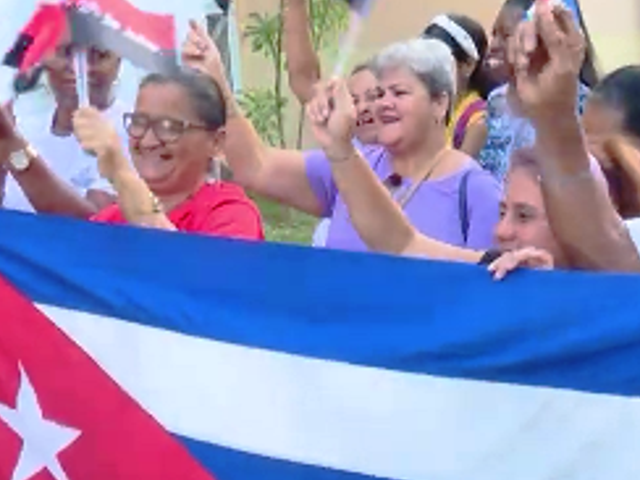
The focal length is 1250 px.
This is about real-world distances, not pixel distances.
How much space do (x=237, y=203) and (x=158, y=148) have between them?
0.24m

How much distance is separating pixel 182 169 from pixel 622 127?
3.55ft

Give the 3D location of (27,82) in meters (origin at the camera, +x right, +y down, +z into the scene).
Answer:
(-0.94, -0.51, 4.29)

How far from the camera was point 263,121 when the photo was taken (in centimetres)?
940

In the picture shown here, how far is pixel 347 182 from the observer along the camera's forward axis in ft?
8.40

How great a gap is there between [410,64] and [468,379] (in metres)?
1.31

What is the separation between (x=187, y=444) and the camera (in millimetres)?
2642

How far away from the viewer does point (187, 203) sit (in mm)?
3141

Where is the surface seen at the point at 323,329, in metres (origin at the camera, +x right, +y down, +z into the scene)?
(0.01, 0.17, 2.43)

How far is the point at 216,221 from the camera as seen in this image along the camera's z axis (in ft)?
9.96

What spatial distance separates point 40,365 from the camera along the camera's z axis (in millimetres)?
2860

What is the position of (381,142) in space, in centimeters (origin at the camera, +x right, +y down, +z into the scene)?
(16, -25, 331)

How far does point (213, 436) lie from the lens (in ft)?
8.51

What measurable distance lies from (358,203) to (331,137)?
15 centimetres

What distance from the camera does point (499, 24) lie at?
504cm

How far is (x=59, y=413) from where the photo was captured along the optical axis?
284 cm

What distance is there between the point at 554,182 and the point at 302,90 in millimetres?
1922

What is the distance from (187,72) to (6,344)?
32.9 inches
